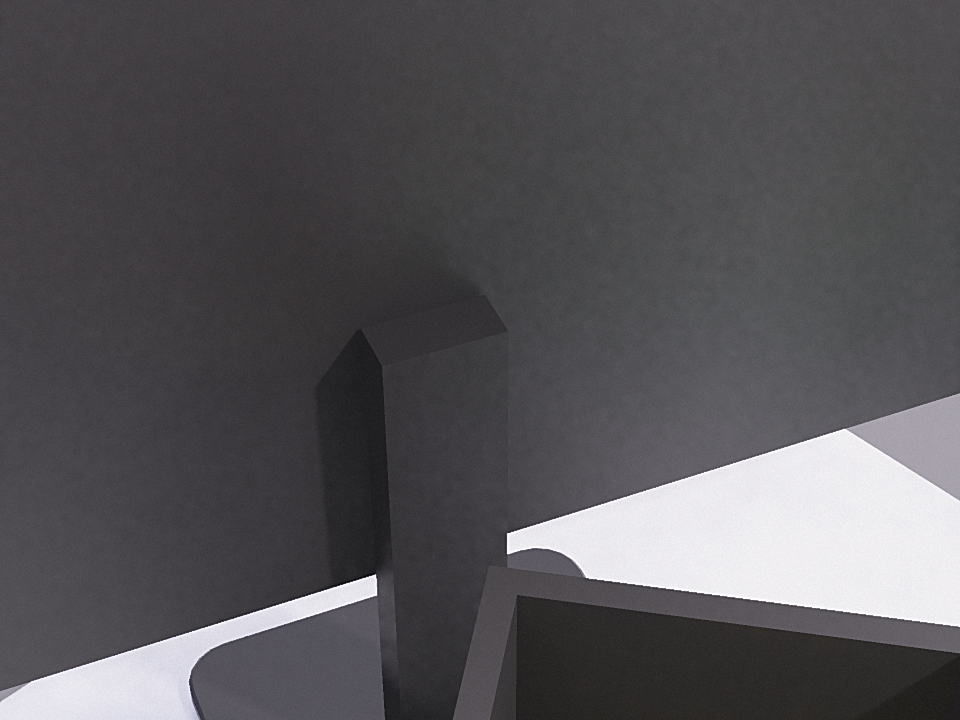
How far is the spot at pixel <369, 377> away from the spot at pixel <685, 315> in centimeters? Leave out the unit. 15
What's the camera depth reading for the spot at pixel <369, 377> in centimeters? Leave out the unit. 81
Let me know the depth of the spot at pixel <685, 315>. I need it in centimeters. Leave out the unit. 88
How far would I have to move to get from the spot at pixel <728, 476> to the spot at pixel <62, 473> in a straight line in centimeters? Leave out the unit. 46
What's the depth of the spot at pixel <728, 476> in this frame in centimeters? Leave out the unit. 113
I'm trying to tell which is farther from the camera, the spot at pixel <615, 517> or the spot at pixel <62, 473>. spot at pixel <615, 517>
